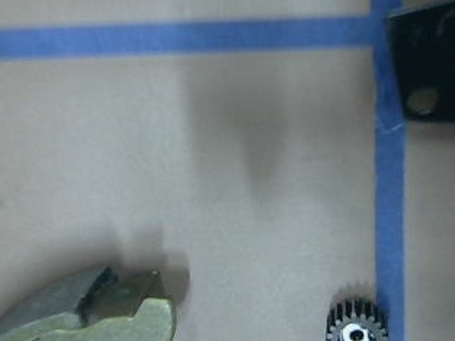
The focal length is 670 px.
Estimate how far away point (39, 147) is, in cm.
22.6
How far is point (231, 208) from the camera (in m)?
0.23
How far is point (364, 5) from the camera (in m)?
0.21
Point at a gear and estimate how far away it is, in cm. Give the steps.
Pixel: (358, 333)
Opposite edges: (327, 330), (387, 330)
Apparent size = 387 − 327 = 60 px
Real size ≈ 2.1 cm
Distance from the camera = focal length × real size ÷ apparent size = 670 × 2.1 ÷ 60 = 23.4 cm
